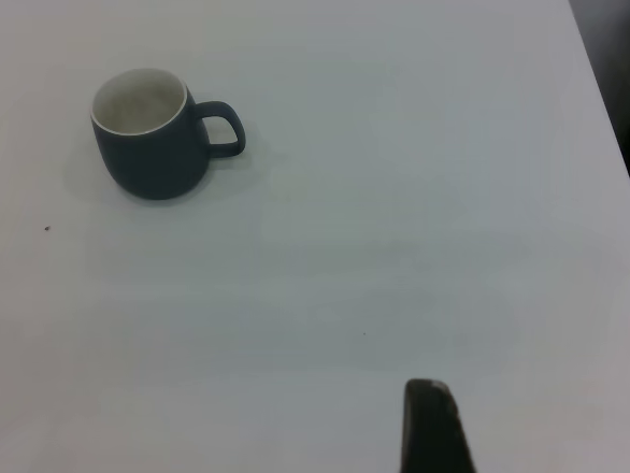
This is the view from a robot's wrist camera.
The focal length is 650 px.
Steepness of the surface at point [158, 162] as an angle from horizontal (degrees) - 89°
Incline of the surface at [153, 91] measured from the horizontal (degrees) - 54°
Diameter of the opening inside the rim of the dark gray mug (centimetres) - 7.4 centimeters
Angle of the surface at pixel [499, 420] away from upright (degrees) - 90°
